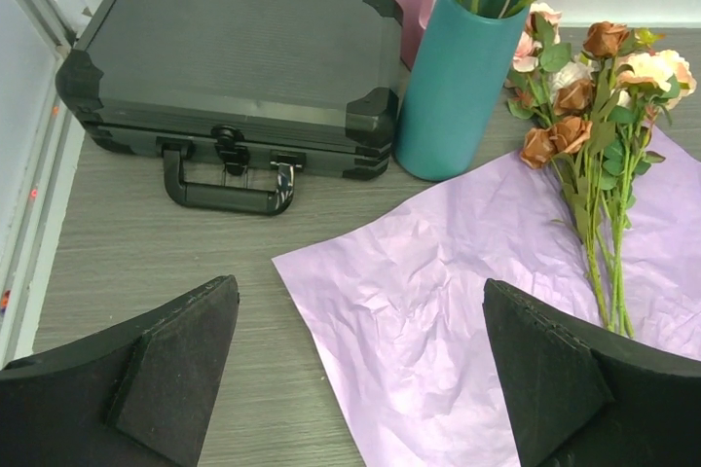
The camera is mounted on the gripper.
- From the camera's view, to sweep the tall teal-blue cylindrical vase away from the gripper, do you sweep to the right? Return JSON.
- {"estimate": "yes"}
- If the image were mistakenly rotated 180 degrees, which side of centre would the tall teal-blue cylindrical vase land on, left or right? Return JSON.
- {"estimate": "left"}
